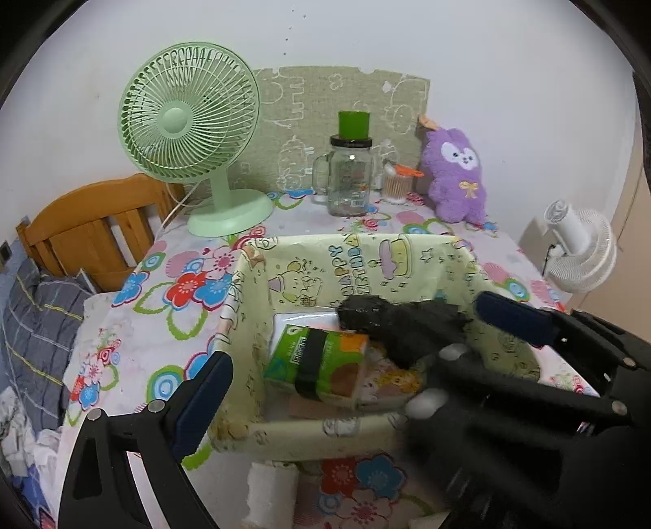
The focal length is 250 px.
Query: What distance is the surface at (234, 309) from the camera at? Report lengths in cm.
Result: Approx. 15.2 centimetres
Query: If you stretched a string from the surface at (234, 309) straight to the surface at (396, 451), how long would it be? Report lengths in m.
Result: Approx. 0.167 metres
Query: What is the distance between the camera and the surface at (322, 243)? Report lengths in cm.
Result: Approx. 20.7 centimetres
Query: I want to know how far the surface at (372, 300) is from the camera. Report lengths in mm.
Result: Approx. 186 millimetres
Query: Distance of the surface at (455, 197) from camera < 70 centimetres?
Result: Yep
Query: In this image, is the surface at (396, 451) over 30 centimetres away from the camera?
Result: Nope
